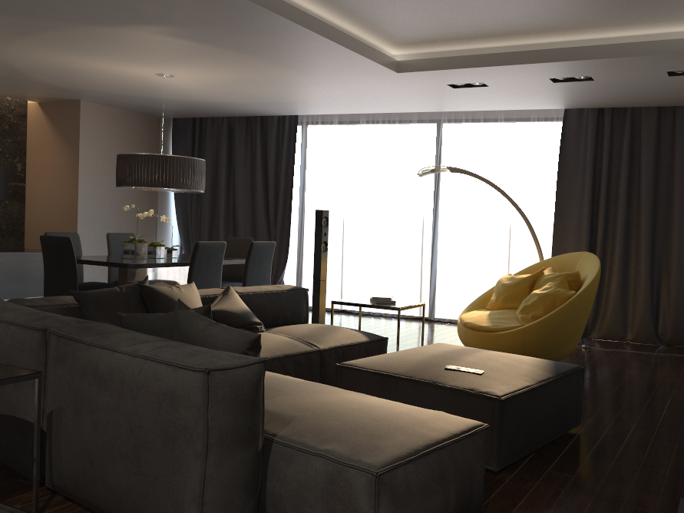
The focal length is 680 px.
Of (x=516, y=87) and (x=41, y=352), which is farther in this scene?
(x=516, y=87)

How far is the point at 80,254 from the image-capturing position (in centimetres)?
700

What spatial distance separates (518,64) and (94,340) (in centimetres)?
397

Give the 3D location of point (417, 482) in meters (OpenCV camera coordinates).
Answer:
(0.26, 0.77, 2.29)

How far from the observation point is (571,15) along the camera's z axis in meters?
4.59

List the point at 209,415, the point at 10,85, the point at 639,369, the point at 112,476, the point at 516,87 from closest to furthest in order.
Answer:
the point at 209,415 < the point at 112,476 < the point at 639,369 < the point at 516,87 < the point at 10,85

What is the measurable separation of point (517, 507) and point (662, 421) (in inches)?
72.1

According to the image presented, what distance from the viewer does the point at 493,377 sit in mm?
3400

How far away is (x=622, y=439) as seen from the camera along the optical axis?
12.2ft

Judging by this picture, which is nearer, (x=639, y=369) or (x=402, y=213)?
(x=639, y=369)

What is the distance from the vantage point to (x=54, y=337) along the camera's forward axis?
9.45 ft

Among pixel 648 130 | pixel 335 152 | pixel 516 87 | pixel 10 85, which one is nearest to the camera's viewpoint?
pixel 516 87

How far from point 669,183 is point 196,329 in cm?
578

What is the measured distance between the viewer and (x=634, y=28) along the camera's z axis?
15.7 ft

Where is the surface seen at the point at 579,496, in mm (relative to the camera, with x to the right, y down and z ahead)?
(1052, 1064, 2915)

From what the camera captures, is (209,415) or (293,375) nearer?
(209,415)

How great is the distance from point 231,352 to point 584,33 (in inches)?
151

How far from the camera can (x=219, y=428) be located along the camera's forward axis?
7.43 feet

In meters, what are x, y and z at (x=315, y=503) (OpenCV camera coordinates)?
(-0.09, 0.83, 2.30)

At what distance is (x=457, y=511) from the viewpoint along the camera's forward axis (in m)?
2.49

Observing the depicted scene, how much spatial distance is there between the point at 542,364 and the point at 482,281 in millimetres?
4278

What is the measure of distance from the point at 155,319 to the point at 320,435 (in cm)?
99

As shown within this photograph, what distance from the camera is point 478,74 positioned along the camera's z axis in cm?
572
